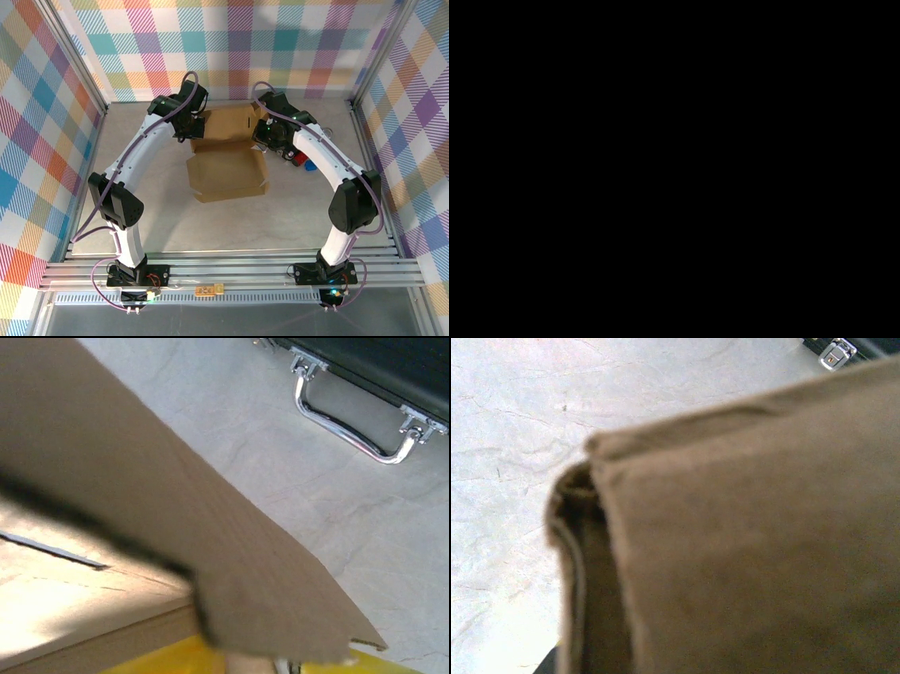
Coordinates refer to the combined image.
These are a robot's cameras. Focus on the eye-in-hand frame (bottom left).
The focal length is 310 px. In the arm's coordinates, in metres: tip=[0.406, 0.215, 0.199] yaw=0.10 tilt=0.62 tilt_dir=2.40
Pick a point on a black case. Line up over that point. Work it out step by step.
Black case: at (413, 369)
Where the gripper would land: (349, 568)
Gap right in the picture ~ 0.047 m
Gap up in the picture ~ 0.123 m
Picture right, in the arm's axes = (cos(yaw), sin(yaw)) = (cos(0.10), sin(0.10)) = (0.995, 0.100)
Picture up, in the arm's axes = (-sin(yaw), cos(yaw)) = (-0.100, 0.995)
Move = gap right * picture right + gap up * picture up = 0.047 * (0.995, 0.100) + 0.123 * (-0.100, 0.995) = (0.034, 0.127) m
New position = tip + move = (0.406, 0.215) + (0.034, 0.127) = (0.440, 0.342) m
Distance to move = sqrt(0.034**2 + 0.127**2) = 0.131 m
Lined up before the move (within 0.02 m)? 0.131 >= 0.02, so no
